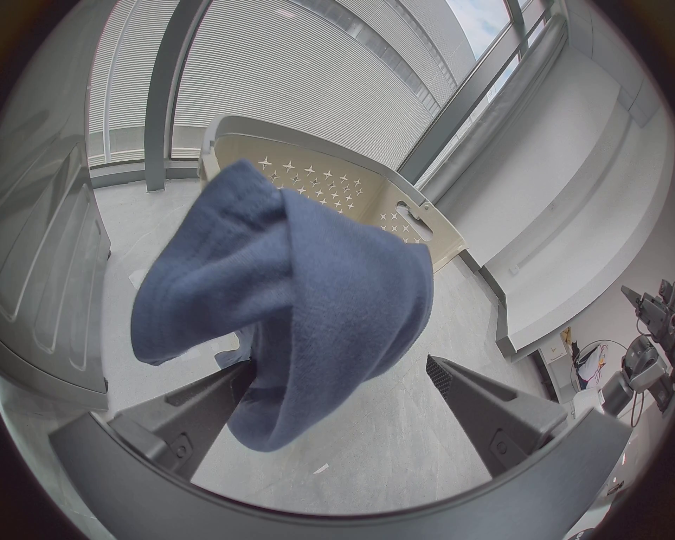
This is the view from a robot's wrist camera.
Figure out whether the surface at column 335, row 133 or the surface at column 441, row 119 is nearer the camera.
the surface at column 335, row 133

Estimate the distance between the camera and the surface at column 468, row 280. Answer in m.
1.29 metres

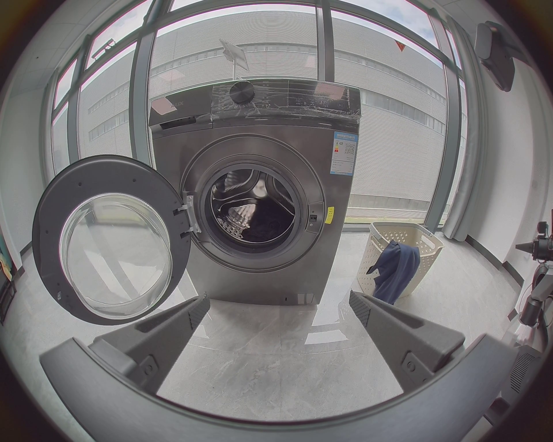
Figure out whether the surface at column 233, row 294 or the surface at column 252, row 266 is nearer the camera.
the surface at column 252, row 266

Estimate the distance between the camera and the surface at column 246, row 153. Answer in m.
0.36 metres

